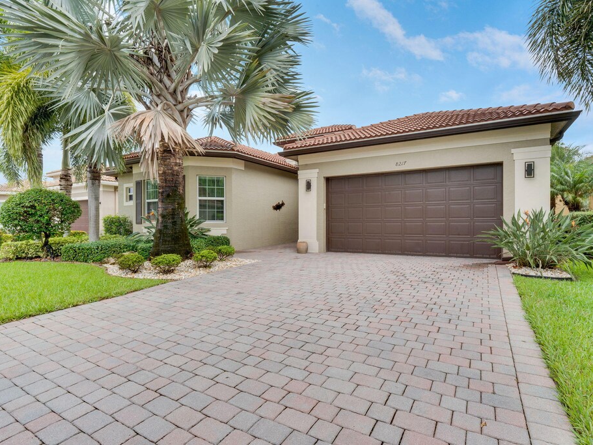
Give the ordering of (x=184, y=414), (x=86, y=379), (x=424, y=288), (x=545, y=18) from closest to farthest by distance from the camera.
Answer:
(x=184, y=414) < (x=86, y=379) < (x=424, y=288) < (x=545, y=18)

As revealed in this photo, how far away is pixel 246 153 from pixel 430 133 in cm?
666

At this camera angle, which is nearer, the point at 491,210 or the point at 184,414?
the point at 184,414

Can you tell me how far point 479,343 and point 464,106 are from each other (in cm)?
1270

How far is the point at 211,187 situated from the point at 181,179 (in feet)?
12.8

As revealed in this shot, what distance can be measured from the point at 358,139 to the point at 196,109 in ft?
15.9

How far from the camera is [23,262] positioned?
8.96 meters

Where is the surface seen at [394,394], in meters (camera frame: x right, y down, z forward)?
(0.73, 1.27, 2.24)

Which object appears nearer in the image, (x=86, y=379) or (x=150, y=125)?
(x=86, y=379)

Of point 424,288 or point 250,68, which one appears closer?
point 424,288

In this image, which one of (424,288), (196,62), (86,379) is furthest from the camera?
(196,62)

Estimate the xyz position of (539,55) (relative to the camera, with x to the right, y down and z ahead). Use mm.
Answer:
(6612, -4523, 7994)

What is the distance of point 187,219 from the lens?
31.2 feet

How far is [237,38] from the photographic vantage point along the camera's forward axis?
6.09 meters

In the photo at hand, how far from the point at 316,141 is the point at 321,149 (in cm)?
51

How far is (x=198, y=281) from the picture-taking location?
627 centimetres

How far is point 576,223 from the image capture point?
914cm

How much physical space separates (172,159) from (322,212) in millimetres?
5219

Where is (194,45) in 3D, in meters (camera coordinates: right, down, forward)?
(-2.14, -3.76, 6.59)

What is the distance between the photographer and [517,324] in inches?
138

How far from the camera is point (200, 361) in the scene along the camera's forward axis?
9.36ft

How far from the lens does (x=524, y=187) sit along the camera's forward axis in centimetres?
780

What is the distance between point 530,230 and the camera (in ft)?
21.1
